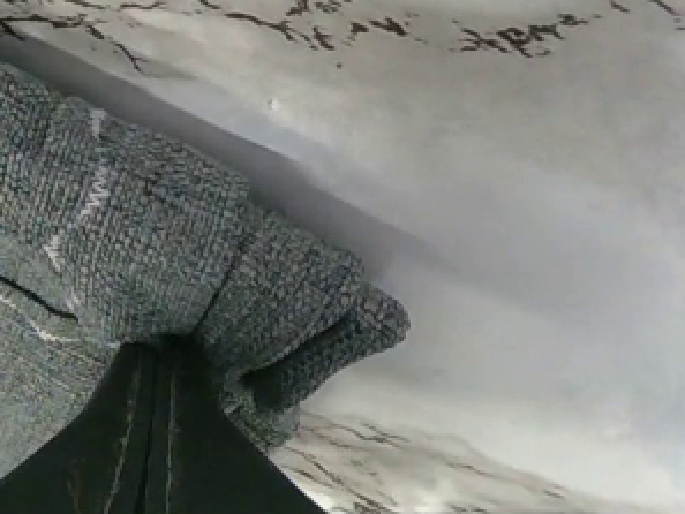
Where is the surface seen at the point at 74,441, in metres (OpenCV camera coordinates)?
(-0.029, 0.020, 0.096)

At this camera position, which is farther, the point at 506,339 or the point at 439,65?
the point at 506,339

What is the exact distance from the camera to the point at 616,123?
0.10m

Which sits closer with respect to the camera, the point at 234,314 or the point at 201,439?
the point at 201,439

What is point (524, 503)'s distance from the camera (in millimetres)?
162

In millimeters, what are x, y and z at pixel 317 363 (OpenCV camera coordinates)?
(-4, 15, 126)

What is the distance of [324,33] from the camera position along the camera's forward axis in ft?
0.35

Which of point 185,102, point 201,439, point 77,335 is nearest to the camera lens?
point 201,439

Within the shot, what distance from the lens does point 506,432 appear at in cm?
14.9

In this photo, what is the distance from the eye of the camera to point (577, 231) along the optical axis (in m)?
0.12

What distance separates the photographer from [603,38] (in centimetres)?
9.8

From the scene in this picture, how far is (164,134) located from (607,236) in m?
0.06

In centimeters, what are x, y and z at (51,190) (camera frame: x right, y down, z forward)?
(-3.9, -0.9, 11.7)

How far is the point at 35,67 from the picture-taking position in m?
0.12

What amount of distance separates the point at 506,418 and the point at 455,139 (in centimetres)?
5.4

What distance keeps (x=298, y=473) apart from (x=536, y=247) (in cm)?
7.9

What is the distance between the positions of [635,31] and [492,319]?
48 millimetres

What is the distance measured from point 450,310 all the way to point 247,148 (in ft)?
0.12

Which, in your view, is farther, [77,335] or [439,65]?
[77,335]

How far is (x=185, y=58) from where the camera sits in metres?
0.11

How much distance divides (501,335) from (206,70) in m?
0.06

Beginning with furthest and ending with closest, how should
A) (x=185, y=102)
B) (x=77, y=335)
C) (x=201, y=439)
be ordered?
(x=77, y=335) → (x=185, y=102) → (x=201, y=439)

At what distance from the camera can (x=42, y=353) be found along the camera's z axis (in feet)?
0.51
